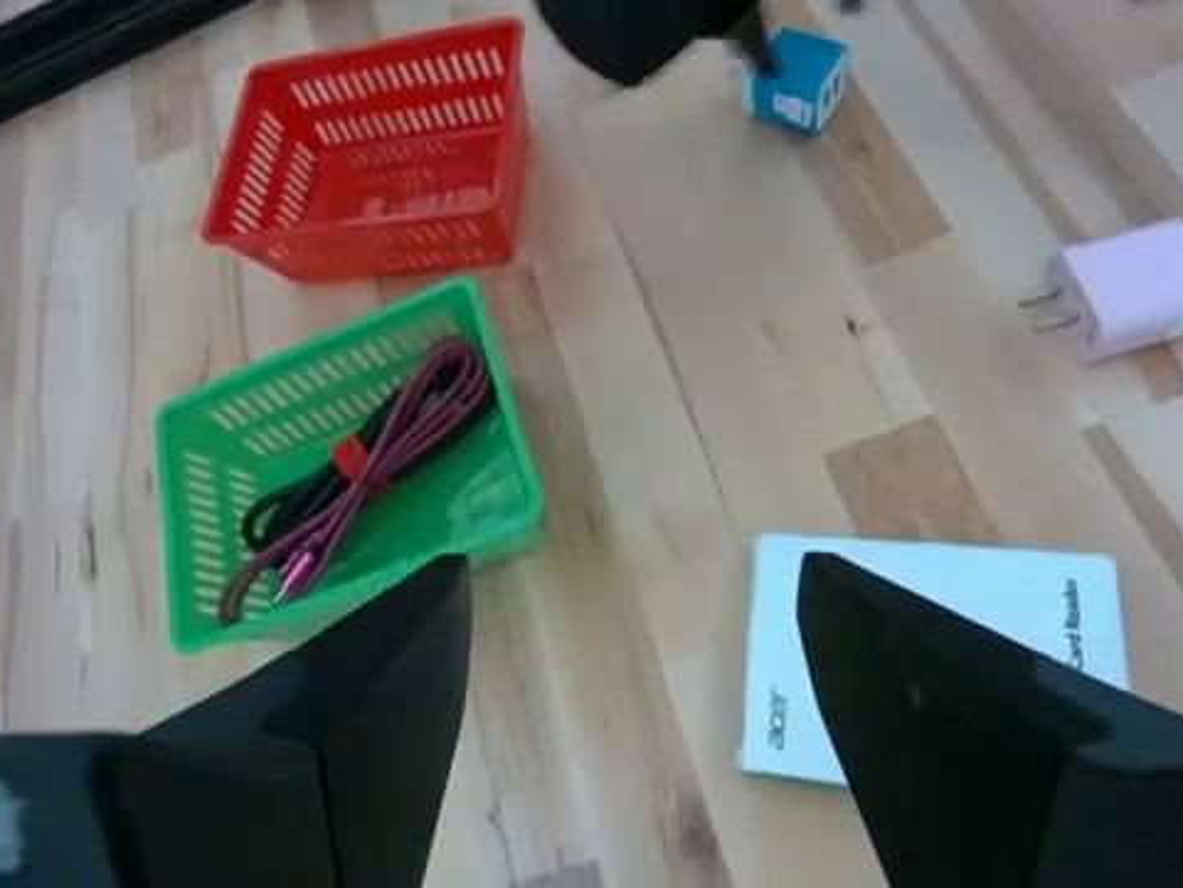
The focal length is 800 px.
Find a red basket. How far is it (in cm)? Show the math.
Location: (282, 154)
Edge pixels: (358, 45), (375, 277)
Span in pixels = √((375 − 358)² + (277 − 45)²) = 233 px
Actual span ≈ 12.2 cm
Depth = focal length × actual span / span in pixels = 800 × 12.2 / 233 = 41.9 cm
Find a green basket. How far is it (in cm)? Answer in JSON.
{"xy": [215, 445], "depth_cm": 36.0}
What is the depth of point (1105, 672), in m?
0.254
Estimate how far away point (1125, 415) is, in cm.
29.5
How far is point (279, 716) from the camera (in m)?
0.063
